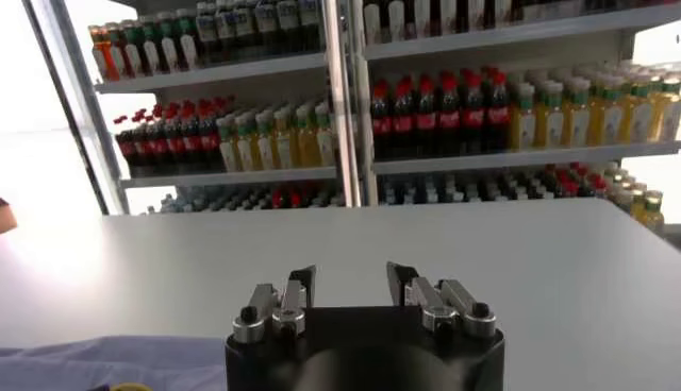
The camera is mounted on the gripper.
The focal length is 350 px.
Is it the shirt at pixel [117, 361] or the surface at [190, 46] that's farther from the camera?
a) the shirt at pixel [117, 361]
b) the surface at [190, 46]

b)

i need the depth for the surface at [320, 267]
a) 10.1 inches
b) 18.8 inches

b)

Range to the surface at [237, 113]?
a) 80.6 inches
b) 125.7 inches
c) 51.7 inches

c)

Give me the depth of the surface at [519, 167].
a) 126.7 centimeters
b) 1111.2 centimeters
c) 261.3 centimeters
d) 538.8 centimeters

a)

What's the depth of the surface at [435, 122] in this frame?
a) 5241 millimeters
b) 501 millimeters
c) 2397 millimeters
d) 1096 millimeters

d)

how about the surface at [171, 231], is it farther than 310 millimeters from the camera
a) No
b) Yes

b)

